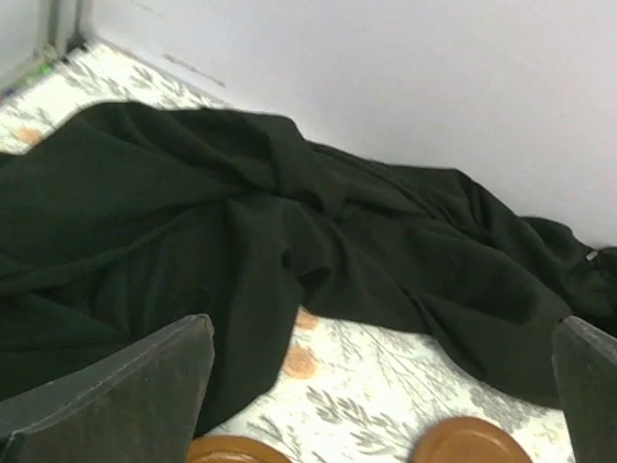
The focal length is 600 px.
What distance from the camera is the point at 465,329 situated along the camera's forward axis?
1.482 feet

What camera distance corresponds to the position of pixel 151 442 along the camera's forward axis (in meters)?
0.116

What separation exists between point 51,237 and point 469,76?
36.0 centimetres

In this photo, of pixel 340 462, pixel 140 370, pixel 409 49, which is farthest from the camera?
pixel 409 49

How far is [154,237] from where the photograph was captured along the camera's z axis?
0.423 m

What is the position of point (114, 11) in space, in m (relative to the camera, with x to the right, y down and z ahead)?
(-0.178, -0.206, 0.595)

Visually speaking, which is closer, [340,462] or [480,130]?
[340,462]

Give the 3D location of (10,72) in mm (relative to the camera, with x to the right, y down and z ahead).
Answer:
(-249, -134, 548)

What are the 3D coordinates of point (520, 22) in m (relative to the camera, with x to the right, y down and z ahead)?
(0.177, -0.174, 0.482)

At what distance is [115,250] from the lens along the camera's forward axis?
0.400m

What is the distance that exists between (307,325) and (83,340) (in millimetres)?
158

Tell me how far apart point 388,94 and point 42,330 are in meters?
0.358

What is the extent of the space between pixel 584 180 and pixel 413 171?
16.7 cm

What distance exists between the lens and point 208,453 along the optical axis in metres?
0.349

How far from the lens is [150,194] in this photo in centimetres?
42.0

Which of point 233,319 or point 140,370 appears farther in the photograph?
point 233,319

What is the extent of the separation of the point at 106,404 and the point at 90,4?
574 millimetres

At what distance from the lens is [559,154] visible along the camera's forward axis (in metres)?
0.543

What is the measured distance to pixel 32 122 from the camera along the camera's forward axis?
499mm

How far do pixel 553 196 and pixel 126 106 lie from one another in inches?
15.65

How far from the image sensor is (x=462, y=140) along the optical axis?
567 millimetres

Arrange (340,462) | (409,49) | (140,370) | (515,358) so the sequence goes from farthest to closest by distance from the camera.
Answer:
(409,49), (515,358), (340,462), (140,370)

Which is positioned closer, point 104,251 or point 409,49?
point 104,251
